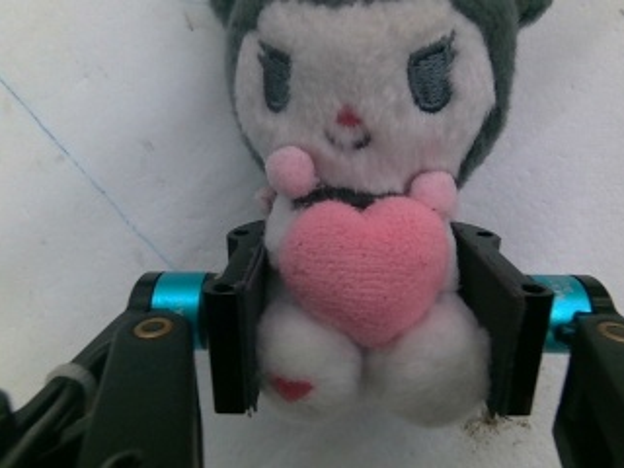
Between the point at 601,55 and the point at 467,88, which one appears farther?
the point at 601,55

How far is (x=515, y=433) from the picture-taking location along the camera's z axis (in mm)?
116

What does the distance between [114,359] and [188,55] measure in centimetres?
9.6

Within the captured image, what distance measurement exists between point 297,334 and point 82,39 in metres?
0.12

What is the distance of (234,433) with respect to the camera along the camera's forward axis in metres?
0.12

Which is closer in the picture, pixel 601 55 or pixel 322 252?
pixel 322 252

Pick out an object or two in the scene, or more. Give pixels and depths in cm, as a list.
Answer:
- small plush toy (363, 125): 7.2 cm

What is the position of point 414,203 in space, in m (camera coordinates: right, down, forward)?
(0.018, -0.005, 0.073)

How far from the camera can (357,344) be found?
0.216ft

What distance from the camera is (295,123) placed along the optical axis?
0.08m

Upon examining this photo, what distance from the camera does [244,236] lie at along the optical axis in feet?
0.29

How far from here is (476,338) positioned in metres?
0.07

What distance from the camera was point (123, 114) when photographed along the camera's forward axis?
12.6 cm

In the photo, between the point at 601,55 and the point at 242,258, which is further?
the point at 601,55

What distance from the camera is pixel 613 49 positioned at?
11.9 cm

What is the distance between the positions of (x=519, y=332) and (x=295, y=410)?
3.6cm

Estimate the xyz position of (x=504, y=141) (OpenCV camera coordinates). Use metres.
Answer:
(0.055, -0.026, 0.120)
